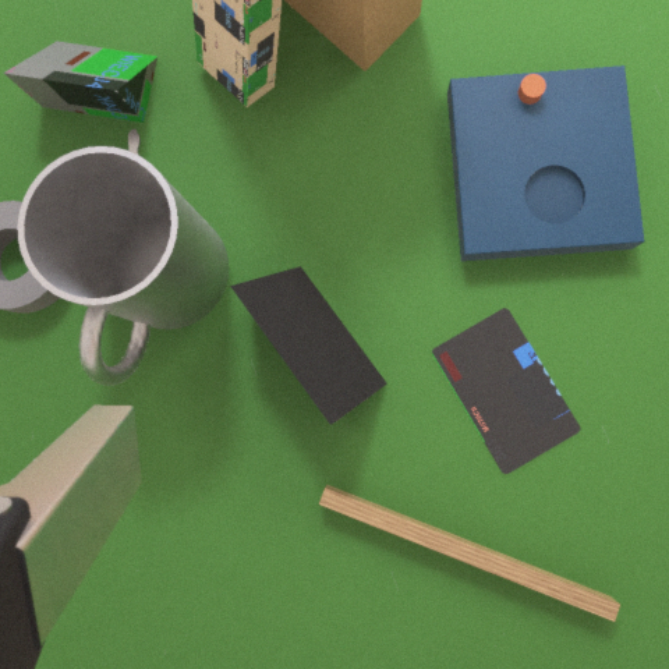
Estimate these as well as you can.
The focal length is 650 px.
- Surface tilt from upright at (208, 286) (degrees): 0
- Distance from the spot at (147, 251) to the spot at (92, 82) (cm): 10
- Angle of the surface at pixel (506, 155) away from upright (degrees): 90
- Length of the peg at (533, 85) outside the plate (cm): 1
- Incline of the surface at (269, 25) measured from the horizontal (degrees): 90
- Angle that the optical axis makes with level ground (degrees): 83
